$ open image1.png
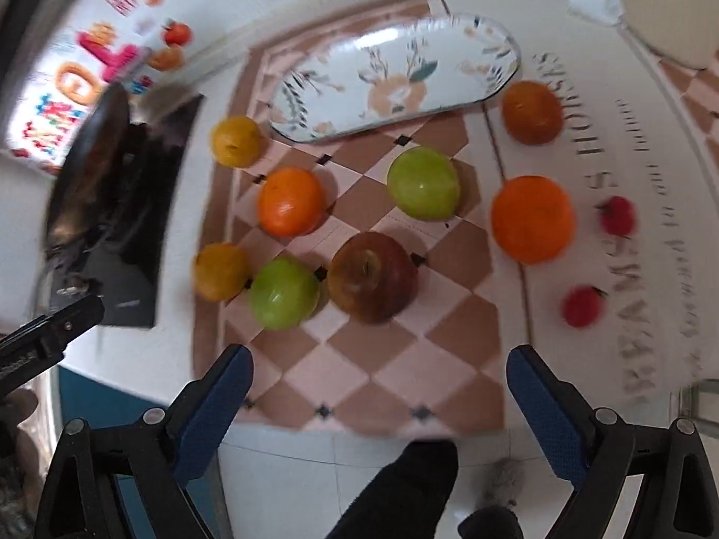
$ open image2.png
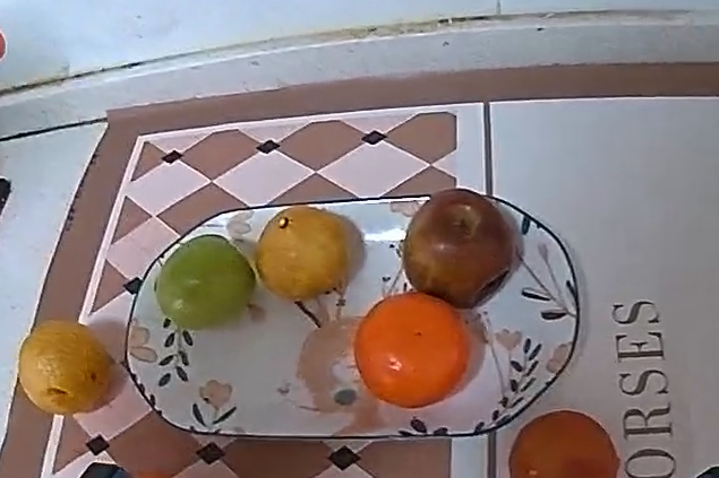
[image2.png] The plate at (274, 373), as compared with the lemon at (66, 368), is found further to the right in the image.
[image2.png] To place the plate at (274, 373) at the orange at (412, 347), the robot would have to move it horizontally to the right in the image.
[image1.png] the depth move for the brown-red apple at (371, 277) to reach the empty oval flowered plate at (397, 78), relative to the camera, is farther
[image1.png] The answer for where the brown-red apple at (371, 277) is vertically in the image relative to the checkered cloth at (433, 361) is up.
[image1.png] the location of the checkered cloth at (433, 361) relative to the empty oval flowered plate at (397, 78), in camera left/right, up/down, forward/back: 21mm right, 274mm down and 83mm back
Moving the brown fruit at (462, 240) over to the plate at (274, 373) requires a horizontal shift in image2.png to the left.
